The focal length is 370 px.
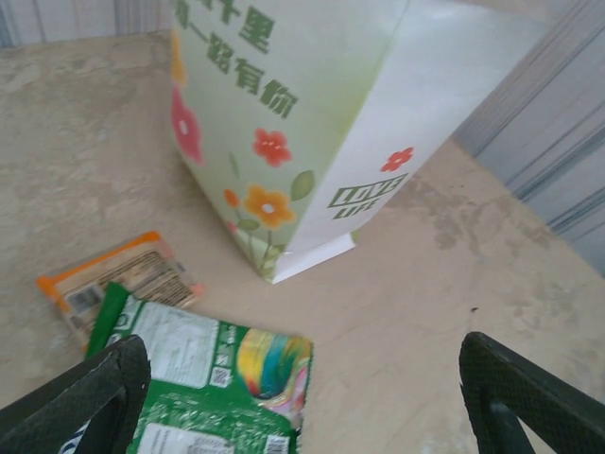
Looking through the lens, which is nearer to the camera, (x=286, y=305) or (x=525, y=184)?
(x=286, y=305)

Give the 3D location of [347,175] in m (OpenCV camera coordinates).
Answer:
(0.033, -0.034, 0.254)

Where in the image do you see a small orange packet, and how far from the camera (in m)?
(114, 278), 0.288 m

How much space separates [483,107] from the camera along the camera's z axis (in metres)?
0.620

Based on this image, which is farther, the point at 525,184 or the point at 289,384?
the point at 525,184

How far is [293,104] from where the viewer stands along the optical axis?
0.214 m

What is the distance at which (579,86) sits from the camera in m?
0.519

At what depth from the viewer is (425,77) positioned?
200 millimetres

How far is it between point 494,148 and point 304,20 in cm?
56.5

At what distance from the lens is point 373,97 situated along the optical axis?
19.9 cm

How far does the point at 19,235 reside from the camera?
0.296m

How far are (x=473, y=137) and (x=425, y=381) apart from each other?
471 mm

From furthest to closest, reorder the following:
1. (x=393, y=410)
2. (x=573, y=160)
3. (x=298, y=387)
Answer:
(x=573, y=160) → (x=393, y=410) → (x=298, y=387)

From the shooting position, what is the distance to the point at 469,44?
0.630 feet

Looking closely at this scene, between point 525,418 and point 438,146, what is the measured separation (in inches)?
9.73

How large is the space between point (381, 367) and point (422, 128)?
0.217 m

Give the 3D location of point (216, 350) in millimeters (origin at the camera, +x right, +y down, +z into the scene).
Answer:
(-60, 92, 269)

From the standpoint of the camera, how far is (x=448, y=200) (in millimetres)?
512
